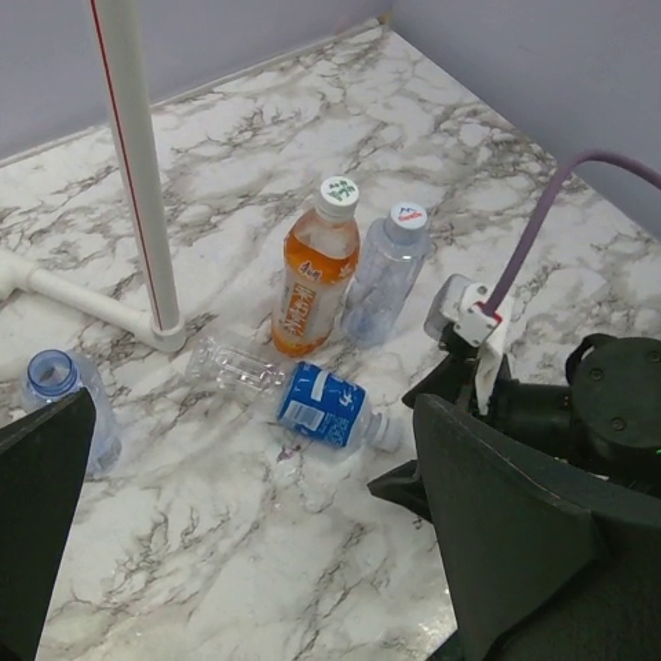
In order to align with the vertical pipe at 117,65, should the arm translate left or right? left
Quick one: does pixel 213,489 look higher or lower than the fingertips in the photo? lower
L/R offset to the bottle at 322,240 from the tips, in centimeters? 4.2cm to the right
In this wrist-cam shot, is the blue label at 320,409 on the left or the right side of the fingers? right
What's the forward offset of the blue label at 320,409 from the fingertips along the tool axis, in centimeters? 18.4cm
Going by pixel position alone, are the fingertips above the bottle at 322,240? no
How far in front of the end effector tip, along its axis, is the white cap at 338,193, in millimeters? 250mm
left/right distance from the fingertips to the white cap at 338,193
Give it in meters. 0.051m to the right
